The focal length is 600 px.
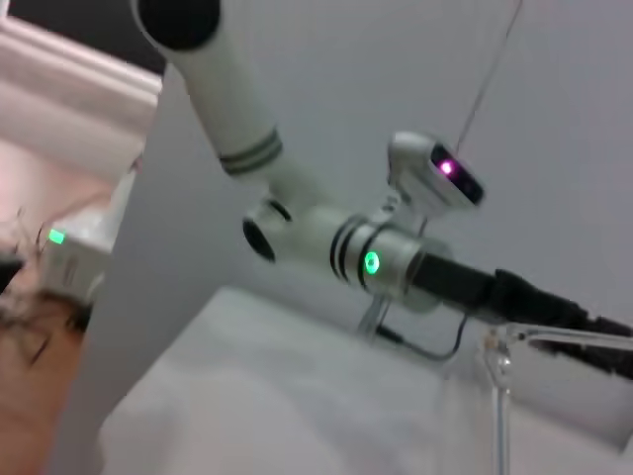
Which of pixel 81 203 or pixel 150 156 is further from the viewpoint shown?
pixel 81 203

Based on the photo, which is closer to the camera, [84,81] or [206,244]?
[206,244]

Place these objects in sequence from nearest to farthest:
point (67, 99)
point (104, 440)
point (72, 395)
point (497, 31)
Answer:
point (104, 440), point (497, 31), point (72, 395), point (67, 99)

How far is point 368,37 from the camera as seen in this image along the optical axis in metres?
0.705

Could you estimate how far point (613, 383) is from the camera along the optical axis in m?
0.788

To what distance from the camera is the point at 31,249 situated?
2076 mm

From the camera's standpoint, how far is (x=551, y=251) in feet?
2.470

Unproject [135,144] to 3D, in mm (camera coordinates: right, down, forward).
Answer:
(-1185, -598, 3815)

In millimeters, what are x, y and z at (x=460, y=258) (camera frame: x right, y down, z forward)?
(174, 25, 760)

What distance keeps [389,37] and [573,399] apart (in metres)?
0.521

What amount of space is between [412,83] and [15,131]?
3037 mm

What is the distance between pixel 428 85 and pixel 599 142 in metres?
0.215

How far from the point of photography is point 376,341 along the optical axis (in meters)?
0.784

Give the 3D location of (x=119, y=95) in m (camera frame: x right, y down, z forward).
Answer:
(-1.407, -0.993, 4.166)

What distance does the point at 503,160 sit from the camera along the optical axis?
2.393ft

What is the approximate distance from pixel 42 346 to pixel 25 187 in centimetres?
132.7

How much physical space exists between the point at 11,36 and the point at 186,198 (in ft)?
13.489

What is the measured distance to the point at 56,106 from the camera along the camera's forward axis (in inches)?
149.56

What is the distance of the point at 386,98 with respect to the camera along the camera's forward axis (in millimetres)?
720

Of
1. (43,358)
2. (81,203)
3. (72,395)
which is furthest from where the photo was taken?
(81,203)

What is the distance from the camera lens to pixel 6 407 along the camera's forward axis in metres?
1.290

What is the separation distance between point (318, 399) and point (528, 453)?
26.7cm

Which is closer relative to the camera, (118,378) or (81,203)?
(118,378)
